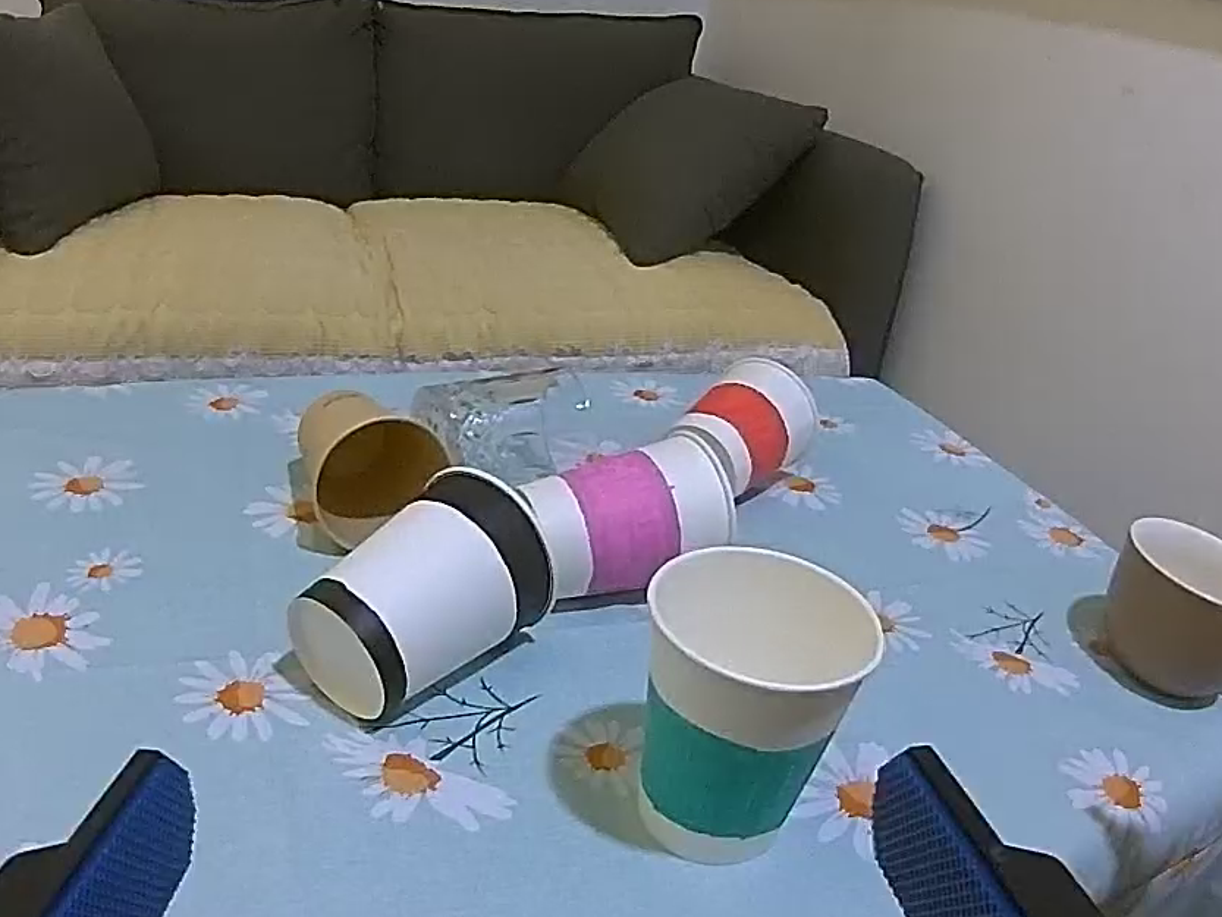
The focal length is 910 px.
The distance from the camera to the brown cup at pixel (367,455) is 17 inches.
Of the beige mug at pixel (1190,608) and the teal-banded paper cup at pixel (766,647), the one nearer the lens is the teal-banded paper cup.
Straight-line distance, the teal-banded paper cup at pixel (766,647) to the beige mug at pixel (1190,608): 11 inches.
